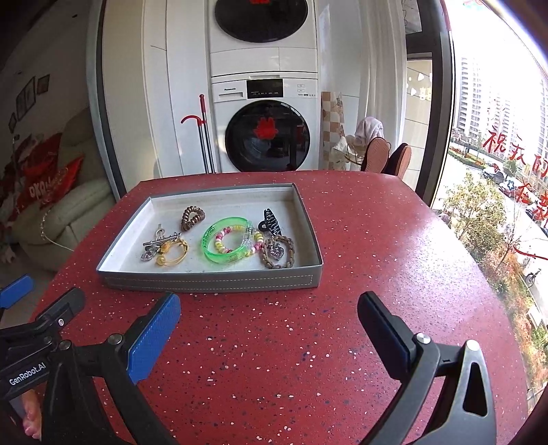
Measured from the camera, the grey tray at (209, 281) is 8.6 inches away.
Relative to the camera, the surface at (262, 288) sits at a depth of 9.0 inches.
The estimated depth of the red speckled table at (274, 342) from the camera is 7.2 inches.
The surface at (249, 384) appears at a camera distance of 5.9 inches.
